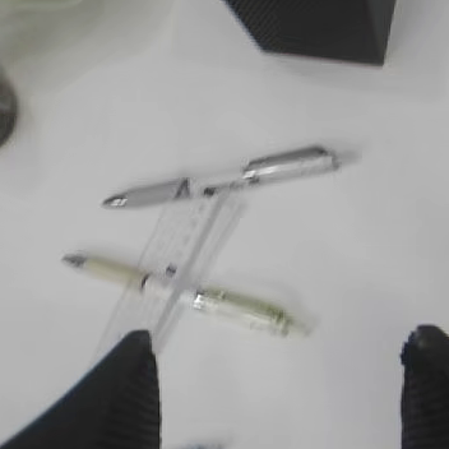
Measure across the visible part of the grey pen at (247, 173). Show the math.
Actual size: about 14.0 cm
Edges: (103, 204), (337, 155)
Size in pixels = sqrt((337 - 103)^2 + (204 - 155)^2) = 239 px
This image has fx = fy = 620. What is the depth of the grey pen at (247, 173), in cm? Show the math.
Distance from the camera = focal length * actual size / size in pixels = 620 * 14.0 / 239 = 36.3 cm
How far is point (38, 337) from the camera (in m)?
0.37
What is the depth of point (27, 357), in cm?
37.4
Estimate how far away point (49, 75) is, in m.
0.39
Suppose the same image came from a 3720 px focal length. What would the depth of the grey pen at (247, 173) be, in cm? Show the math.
Distance from the camera = focal length * actual size / size in pixels = 3720 * 14.0 / 239 = 217.9 cm
